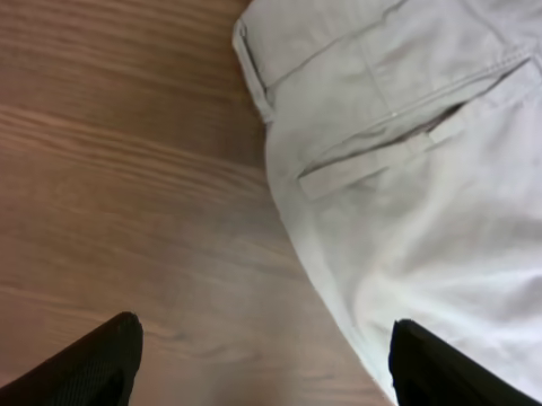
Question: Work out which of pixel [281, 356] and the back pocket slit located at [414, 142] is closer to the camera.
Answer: The back pocket slit located at [414, 142]

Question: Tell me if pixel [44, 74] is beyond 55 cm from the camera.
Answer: Nope

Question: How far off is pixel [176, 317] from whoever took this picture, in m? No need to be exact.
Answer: 0.31 m

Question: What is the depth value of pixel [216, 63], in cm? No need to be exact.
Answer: 22 cm

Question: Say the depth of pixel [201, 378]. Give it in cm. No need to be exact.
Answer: 33 cm

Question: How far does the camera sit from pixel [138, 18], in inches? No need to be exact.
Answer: 9 in

